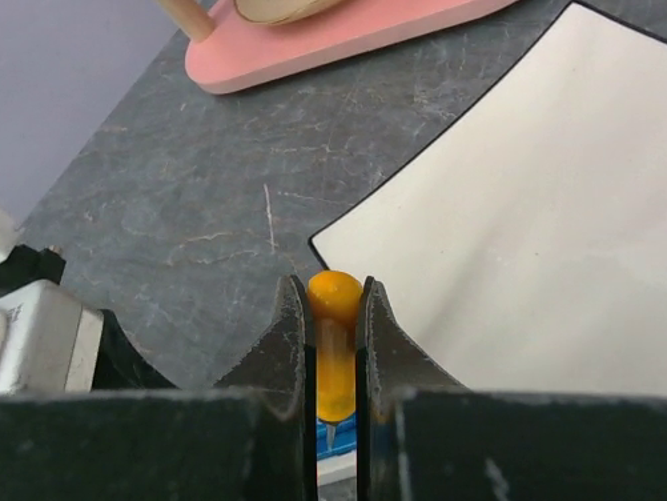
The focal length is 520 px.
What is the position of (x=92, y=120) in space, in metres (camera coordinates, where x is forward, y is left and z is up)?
(0.682, 0.317, 0.171)

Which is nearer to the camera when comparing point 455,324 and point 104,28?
point 455,324

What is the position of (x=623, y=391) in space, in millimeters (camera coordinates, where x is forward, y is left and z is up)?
(200, -112, -54)

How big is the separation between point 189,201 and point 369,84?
182 millimetres

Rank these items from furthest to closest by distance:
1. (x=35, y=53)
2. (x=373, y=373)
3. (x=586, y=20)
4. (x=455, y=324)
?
(x=35, y=53) > (x=586, y=20) > (x=455, y=324) > (x=373, y=373)

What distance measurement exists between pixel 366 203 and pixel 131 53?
53.1 centimetres

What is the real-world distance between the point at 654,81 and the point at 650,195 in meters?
0.07

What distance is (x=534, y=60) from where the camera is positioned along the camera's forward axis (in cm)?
29.4

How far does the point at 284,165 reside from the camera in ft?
1.32

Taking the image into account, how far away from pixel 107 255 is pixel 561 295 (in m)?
0.40

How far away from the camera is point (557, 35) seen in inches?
11.43

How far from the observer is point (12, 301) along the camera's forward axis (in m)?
0.15

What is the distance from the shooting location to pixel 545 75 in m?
0.29

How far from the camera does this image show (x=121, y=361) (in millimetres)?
225

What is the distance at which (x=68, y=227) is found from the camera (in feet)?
1.80

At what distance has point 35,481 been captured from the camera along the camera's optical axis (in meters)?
0.03

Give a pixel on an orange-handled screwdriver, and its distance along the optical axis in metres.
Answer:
[334,363], 0.144 metres

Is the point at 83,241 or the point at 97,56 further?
the point at 97,56
